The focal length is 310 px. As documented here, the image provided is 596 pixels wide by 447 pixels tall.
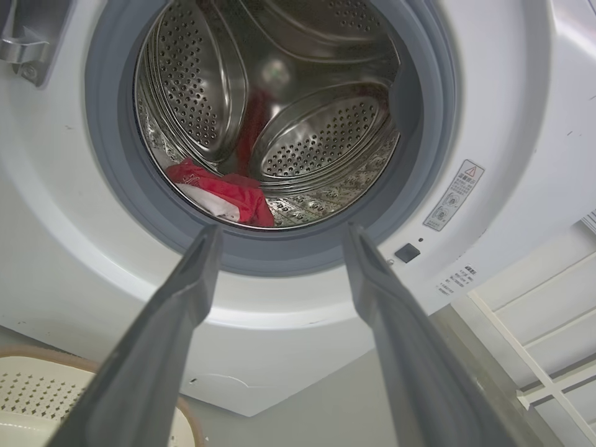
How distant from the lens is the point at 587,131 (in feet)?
0.895

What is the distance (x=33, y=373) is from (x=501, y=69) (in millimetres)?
590

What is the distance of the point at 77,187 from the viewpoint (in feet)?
1.024

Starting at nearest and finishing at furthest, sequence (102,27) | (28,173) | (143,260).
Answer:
(102,27) → (28,173) → (143,260)

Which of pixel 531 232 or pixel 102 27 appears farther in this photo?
pixel 531 232

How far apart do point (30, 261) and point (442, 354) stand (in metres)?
0.446

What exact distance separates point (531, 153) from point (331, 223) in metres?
0.229

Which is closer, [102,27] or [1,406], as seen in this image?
[102,27]

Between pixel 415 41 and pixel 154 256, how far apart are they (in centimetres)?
35.2

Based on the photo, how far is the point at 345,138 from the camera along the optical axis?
0.704m

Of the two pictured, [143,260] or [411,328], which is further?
[143,260]

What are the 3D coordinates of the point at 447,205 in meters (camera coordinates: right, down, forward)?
(0.163, -0.019, 0.339)

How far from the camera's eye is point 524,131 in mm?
280

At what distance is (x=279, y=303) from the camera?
42.5 centimetres

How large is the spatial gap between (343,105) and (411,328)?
0.653m

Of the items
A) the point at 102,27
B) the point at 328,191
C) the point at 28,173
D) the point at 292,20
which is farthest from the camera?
the point at 328,191

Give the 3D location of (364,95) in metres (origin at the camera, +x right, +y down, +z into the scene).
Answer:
(0.141, -0.271, 0.644)

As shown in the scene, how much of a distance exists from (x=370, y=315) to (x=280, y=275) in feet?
1.028

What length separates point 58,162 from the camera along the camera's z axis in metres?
0.295

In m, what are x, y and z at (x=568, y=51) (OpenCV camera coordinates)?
(0.214, -0.136, 0.235)

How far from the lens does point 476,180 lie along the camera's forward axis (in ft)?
1.053

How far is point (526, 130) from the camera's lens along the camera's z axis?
0.278 metres

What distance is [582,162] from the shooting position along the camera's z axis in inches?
11.46
